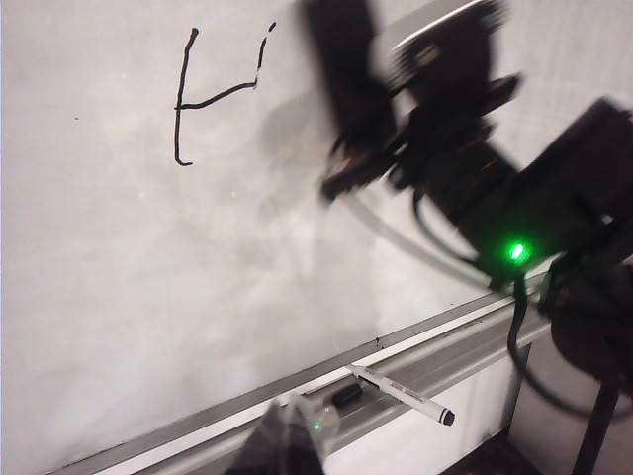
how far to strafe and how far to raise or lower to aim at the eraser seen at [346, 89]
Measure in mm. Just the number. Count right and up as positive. (22, 16)
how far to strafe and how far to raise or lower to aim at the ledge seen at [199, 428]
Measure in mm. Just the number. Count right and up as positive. (-106, -268)
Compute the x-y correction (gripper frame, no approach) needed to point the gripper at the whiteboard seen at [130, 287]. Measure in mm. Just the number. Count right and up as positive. (-137, -114)
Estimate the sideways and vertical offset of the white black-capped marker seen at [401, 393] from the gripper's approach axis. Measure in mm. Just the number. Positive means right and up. (86, -289)
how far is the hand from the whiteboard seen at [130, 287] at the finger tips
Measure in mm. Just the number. 274
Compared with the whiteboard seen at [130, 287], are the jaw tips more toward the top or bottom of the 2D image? bottom
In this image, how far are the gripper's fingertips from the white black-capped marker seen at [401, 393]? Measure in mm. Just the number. 403
